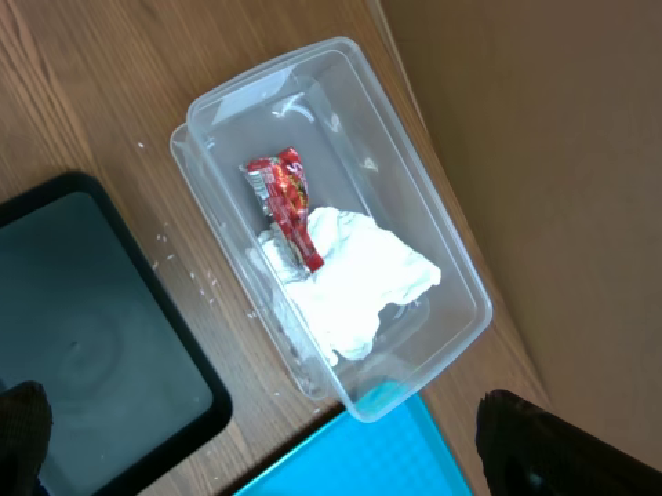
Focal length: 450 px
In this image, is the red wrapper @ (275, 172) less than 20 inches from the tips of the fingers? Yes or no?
Yes

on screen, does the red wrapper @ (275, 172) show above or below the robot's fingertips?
Above

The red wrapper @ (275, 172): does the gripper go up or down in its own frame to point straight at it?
Down

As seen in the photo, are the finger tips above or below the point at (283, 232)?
Below

